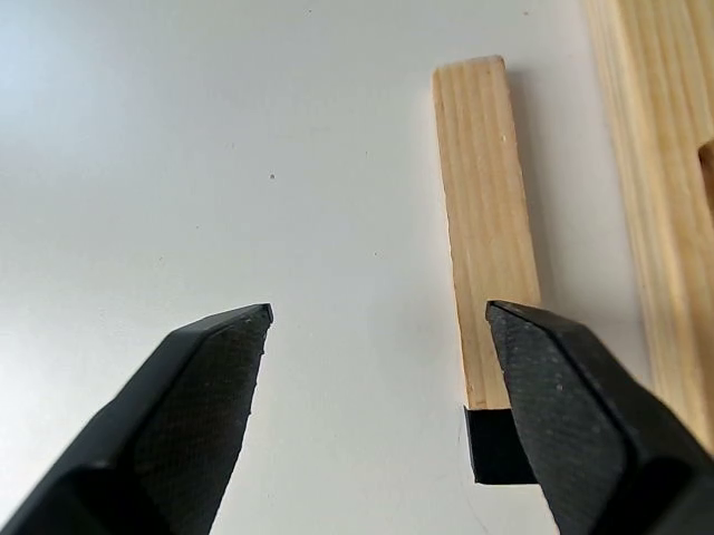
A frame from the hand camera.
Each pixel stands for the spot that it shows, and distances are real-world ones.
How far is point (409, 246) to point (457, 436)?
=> 7.6 cm
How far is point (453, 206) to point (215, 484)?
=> 11.1 cm
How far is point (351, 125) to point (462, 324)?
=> 10.1 cm
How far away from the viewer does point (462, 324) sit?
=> 12.1 cm
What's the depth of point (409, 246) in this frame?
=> 14.1 cm
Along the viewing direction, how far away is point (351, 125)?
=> 15.2 cm
